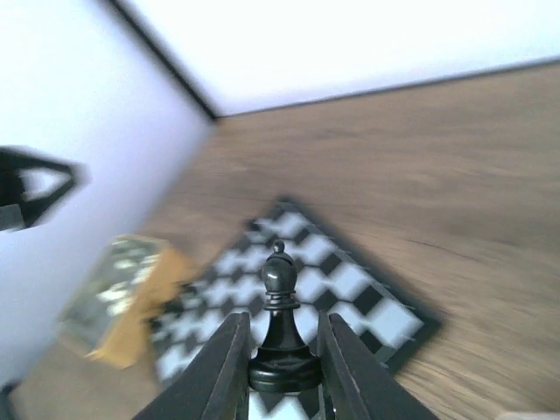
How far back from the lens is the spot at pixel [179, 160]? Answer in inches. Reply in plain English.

The spot at pixel [179, 160] is at a depth of 34 in.

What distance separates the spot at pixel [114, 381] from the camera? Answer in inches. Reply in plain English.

The distance from the camera to the spot at pixel [114, 381] is 19 in.

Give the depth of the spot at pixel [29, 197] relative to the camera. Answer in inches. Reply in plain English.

From where the picture was taken, the spot at pixel [29, 197] is about 11 in away.

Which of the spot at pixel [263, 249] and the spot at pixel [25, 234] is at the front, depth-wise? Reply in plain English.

Comparing the spot at pixel [263, 249] and the spot at pixel [25, 234], the smaller distance from the camera belongs to the spot at pixel [263, 249].

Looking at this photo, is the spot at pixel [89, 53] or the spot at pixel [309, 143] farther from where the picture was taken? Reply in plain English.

Of the spot at pixel [89, 53] and the spot at pixel [309, 143], the one sitting further away is the spot at pixel [89, 53].

